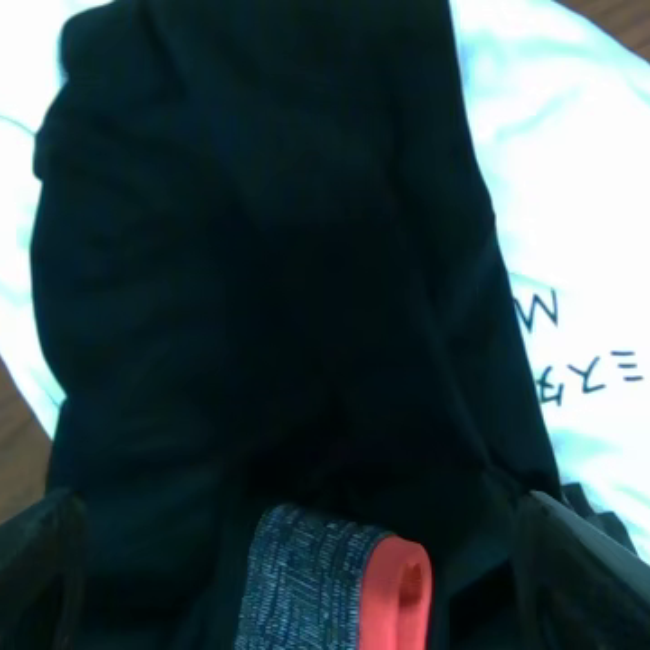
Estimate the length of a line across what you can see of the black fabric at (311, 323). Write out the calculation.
True size ≈ 16.6 cm
Opposite edges: (39, 325), (515, 322)
Size in pixels = √((515 − 39)² + (325 − 322)²) = 476 px
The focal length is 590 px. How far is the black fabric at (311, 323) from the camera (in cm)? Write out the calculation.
Depth = focal length × true size ÷ size in pixels = 590 × 16.6 ÷ 476 = 20.6 cm
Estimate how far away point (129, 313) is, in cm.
20.0
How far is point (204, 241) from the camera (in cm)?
20.7
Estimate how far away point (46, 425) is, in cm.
20.8
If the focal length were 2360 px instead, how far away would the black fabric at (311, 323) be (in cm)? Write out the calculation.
Depth = focal length × true size ÷ size in pixels = 2360 × 16.6 ÷ 476 = 82.3 cm
